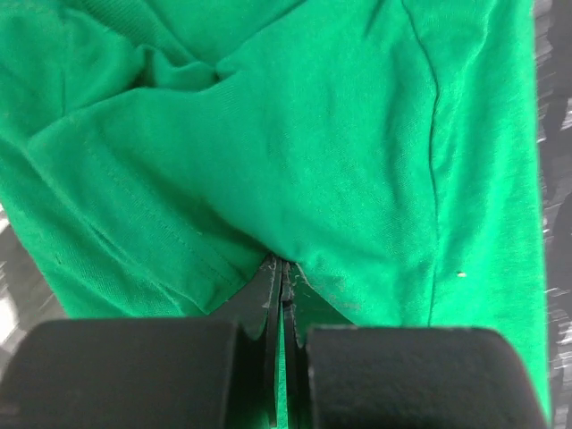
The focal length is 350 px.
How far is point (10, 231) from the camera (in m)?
0.13
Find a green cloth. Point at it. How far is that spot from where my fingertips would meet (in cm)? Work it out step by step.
Where the fingertips would meet: at (282, 263), depth ≈ 14.9 cm
Green cloth: at (185, 138), depth ≈ 12.8 cm
Ahead = object depth − fingertip depth = 12.8 − 14.9 = -2.1 cm
Right of the fingertips ≈ -3.6 cm
Down from the fingertips ≈ -4.8 cm
Straight-line distance = √(ahead² + right² + down²) = √((-2.1)² + (-3.6)² + (-4.8)²) = 6.4 cm
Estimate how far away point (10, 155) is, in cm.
11.7
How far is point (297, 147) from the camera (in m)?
0.14
